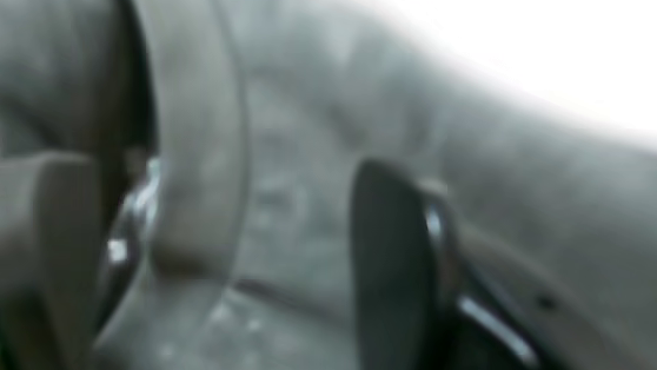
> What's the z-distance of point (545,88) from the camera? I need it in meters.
0.207m
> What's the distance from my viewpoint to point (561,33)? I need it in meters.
0.212m
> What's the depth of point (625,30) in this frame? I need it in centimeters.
20.5cm
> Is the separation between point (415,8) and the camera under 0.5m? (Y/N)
Y
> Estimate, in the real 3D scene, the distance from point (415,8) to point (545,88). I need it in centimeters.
5.3cm
